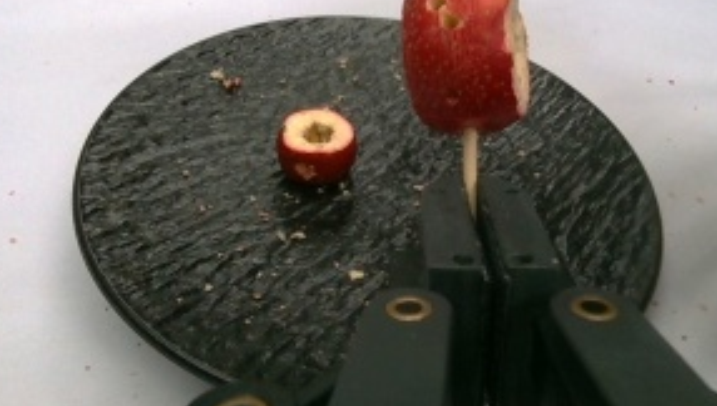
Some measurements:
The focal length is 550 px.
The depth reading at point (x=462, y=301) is 8cm.
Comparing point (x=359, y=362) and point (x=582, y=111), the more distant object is point (x=582, y=111).
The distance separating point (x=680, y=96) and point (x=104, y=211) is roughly 30cm.
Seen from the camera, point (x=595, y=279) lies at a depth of 17cm.
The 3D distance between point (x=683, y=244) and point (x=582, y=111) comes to 7cm.
